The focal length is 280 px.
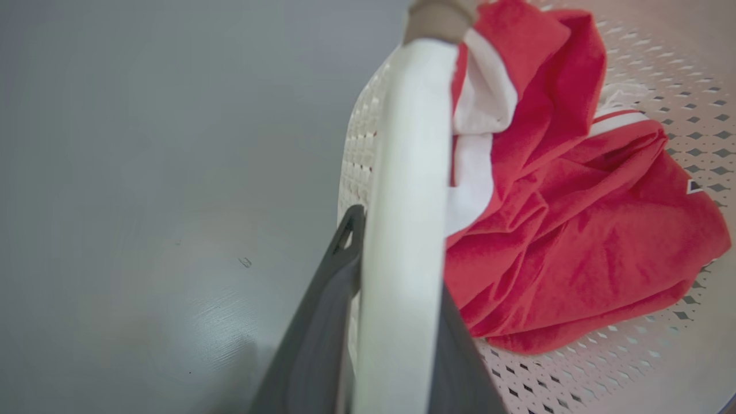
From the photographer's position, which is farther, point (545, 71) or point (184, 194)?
point (184, 194)

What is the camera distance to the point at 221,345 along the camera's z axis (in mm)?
377

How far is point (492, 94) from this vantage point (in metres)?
0.10

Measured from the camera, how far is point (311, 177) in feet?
1.32

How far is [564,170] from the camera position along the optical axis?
0.18 meters

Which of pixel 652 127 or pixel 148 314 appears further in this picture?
pixel 148 314

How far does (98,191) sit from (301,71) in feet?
0.97

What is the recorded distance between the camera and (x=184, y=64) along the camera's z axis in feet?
1.14

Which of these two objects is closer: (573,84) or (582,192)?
(573,84)

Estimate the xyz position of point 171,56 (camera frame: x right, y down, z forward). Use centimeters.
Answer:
(-24.4, -17.7, 34.2)

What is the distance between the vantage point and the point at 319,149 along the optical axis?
0.40m

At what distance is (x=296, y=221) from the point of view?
399 mm

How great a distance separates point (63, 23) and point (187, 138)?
0.19m

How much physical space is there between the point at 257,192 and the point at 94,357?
0.955 ft

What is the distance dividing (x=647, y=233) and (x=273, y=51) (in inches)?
17.01

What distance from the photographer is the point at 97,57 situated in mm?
319

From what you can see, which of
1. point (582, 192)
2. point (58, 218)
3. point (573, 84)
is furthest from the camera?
point (58, 218)

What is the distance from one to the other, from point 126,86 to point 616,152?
0.49 m

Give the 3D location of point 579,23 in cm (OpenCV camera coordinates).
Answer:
(8.4, -6.8, 10.6)

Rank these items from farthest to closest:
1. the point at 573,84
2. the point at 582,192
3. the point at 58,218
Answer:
the point at 58,218, the point at 582,192, the point at 573,84

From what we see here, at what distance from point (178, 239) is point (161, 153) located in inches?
4.34

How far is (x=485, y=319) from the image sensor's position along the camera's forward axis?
0.17m

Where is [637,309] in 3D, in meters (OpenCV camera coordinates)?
(0.183, 0.075, 0.178)
